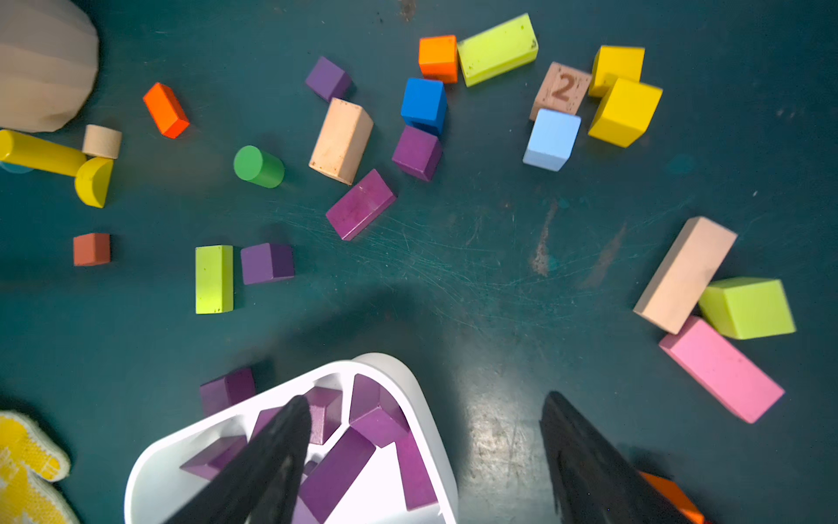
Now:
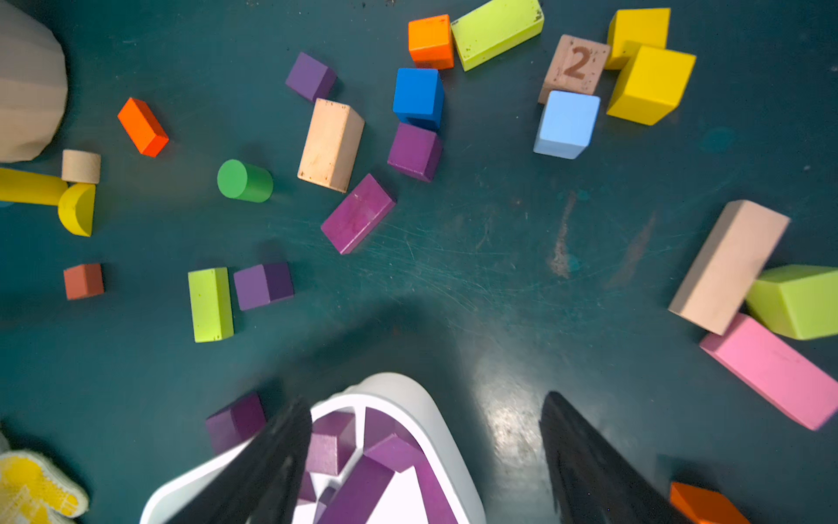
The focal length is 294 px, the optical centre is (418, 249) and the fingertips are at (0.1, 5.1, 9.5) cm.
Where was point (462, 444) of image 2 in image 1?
[440, 425]
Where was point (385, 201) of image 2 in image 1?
[387, 195]
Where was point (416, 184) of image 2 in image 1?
[416, 182]
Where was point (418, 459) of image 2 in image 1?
[399, 434]
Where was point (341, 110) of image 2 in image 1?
[354, 110]
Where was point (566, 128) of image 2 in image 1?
[550, 141]
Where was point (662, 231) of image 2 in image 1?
[631, 240]
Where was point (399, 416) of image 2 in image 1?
[388, 385]
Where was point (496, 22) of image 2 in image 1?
[496, 47]
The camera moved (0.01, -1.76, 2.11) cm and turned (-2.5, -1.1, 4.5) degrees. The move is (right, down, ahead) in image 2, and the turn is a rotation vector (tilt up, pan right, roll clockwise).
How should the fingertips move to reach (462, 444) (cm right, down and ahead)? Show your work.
In image 1: (440, 425)
Lens distortion: small
With the camera's turn undone = (440, 425) rotated by (2.5, 1.1, -4.5) degrees = (458, 406)
Shift in y = 406 - 444 = -38 px
Pixels from centre = 406 - 249 = 157 px
Depth = (focal length * move down - pixels from centre * move ahead) / shift = (294 * (-1.76) - 157 * 2.11) / (-38) = (-517.44 - 331.27) / (-38) = -848.71 / (-38) = 22.3 cm
Right of the camera: about 3.4 cm
Down from the camera: about 13.8 cm
From the fingertips = (right, down, depth) - fingertips = (3.4, 13.8, 22.3) - (0.1, 5.1, 9.5) = (3.3, 8.7, 12.8) cm
Between the fingers? no
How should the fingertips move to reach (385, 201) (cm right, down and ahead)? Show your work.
In image 1: (387, 195)
Lens distortion: small
With the camera's turn undone = (387, 195) rotated by (2.5, 1.1, -4.5) degrees = (388, 184)
Shift in y = 184 - 201 = -17 px
Pixels from centre = 184 - 249 = -65 px
Depth = (focal length * move down - pixels from centre * move ahead) / shift = (294 * (-1.76) - (-65) * 2.11) / (-17) = (-517.44 - (-137.15)) / (-17) = -380.29 / (-17) = 22.4 cm
Right of the camera: about -2.5 cm
Down from the camera: about -3.4 cm
From the fingertips = (right, down, depth) - fingertips = (-2.5, -3.4, 22.4) - (0.1, 5.1, 9.5) = (-2.6, -8.5, 12.9) cm
Between the fingers? no
